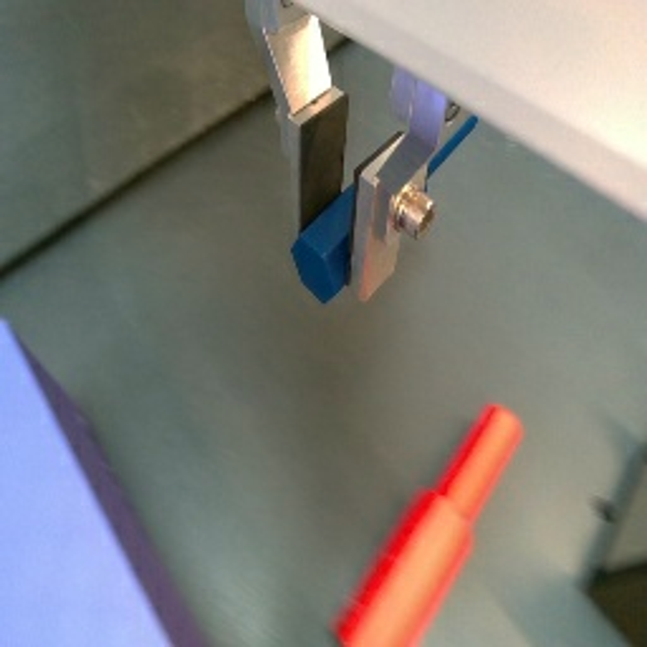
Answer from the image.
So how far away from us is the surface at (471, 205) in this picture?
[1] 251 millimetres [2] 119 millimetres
1
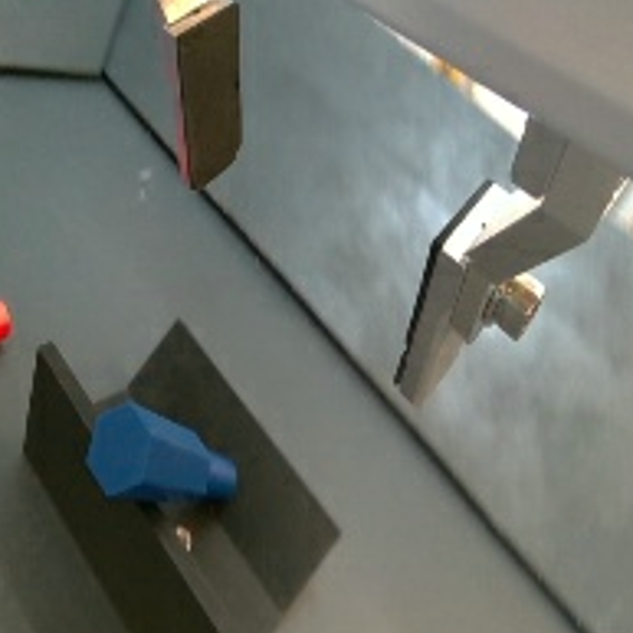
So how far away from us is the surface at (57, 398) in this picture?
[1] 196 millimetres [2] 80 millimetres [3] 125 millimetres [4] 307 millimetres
1
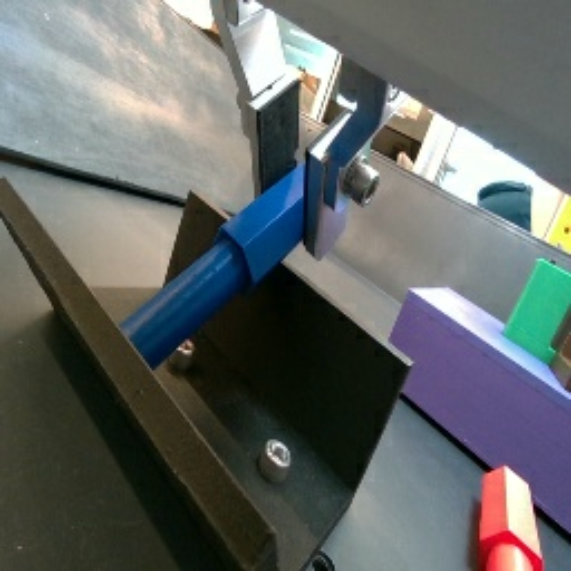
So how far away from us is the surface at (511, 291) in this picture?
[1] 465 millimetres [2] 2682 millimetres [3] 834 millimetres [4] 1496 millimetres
1
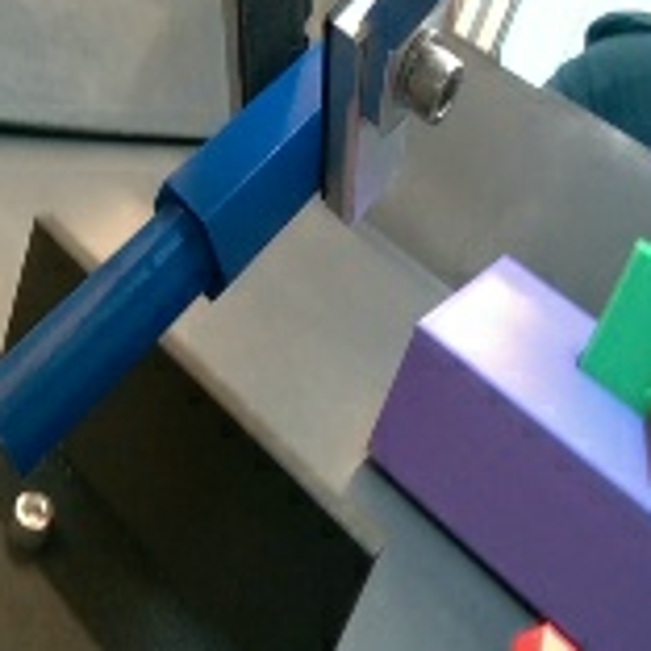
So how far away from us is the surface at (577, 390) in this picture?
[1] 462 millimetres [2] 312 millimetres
2
